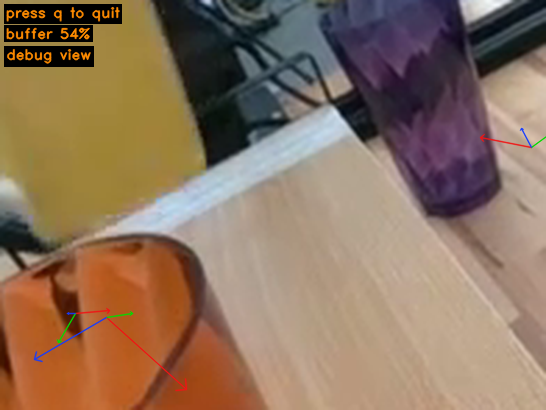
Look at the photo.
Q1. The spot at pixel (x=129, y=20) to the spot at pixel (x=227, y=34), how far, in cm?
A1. 37.9

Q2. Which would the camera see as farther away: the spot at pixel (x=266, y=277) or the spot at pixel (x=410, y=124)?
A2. spot at pixel (x=410, y=124)

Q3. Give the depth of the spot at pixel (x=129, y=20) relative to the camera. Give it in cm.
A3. 39.8

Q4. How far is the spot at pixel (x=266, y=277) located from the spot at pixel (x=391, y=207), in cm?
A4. 6.3

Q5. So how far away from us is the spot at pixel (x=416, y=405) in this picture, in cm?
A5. 28.8

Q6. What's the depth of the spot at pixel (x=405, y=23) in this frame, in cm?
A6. 58.8

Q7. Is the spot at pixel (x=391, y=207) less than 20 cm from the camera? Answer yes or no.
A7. No.

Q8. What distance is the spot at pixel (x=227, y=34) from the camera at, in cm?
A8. 77.2

